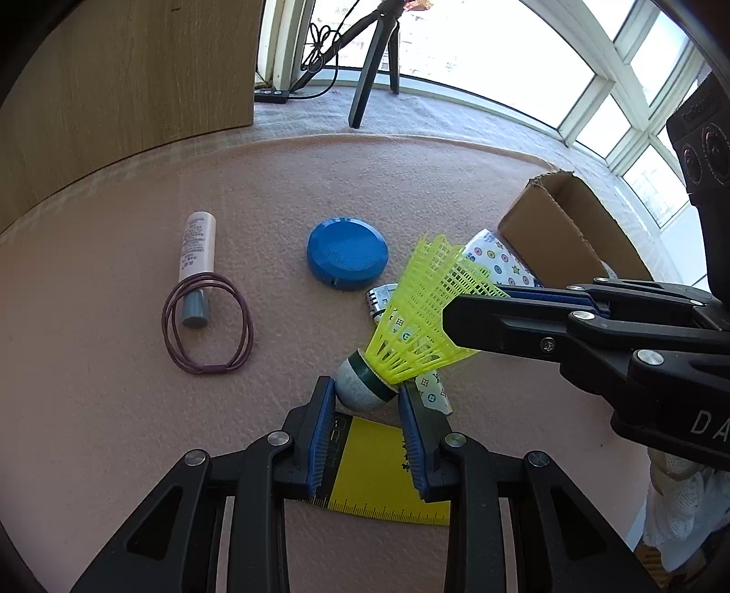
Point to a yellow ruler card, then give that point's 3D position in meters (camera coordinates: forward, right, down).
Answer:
[373, 479], at (0.122, 0.004, 0.083)

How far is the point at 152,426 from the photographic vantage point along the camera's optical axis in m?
0.103

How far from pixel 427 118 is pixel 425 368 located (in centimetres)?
39.5

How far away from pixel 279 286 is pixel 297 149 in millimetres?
150

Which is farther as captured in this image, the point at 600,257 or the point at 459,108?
the point at 459,108

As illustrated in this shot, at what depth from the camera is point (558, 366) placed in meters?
0.185

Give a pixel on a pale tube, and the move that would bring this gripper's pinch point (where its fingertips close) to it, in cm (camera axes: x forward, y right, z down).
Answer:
(196,269), offset (-0.2, -9.1, -5.7)

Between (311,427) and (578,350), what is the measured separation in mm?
83

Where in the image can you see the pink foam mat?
(114, 411)

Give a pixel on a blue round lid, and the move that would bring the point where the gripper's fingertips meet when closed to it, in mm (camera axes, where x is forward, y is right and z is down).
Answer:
(347, 258), offset (31, -11, -65)

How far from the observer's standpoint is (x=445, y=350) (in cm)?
10.4

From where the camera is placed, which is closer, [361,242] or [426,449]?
[426,449]

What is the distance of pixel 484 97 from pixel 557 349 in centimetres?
69.6

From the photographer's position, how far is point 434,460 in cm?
7.1

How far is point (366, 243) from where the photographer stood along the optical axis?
0.171 m

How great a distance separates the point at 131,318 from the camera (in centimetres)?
12.3

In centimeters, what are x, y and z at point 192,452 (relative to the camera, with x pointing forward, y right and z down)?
(6.3, -5.1, 4.1)

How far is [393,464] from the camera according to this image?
0.417ft

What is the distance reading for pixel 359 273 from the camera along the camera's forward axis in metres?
0.160

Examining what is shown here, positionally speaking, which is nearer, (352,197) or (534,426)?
(534,426)

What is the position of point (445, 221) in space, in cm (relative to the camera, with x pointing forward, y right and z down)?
(22.2, 6.7, -7.6)

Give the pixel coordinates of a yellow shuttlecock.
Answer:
(410,314)
